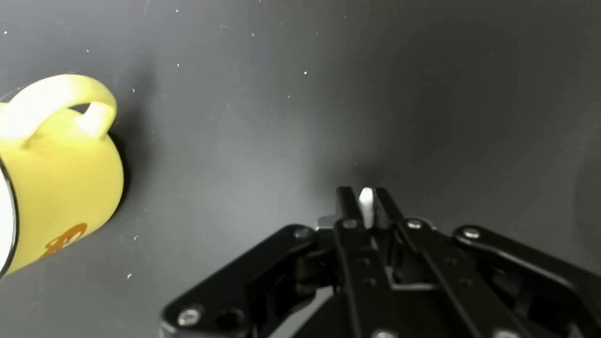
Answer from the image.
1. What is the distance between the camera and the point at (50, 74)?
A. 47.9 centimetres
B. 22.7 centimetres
B
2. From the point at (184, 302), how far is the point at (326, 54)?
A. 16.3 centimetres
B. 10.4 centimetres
A
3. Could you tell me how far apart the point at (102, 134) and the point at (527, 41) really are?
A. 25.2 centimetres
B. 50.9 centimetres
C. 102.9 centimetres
A
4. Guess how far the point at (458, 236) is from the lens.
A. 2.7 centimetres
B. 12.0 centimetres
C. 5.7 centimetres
B
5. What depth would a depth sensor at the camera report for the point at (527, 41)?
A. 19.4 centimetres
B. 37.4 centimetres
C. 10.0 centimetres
A
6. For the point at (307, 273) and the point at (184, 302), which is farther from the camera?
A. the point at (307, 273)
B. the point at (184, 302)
A
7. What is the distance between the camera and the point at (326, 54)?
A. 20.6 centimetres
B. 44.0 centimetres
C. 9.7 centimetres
A
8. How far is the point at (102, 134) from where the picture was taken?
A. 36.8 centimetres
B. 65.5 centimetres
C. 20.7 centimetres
C
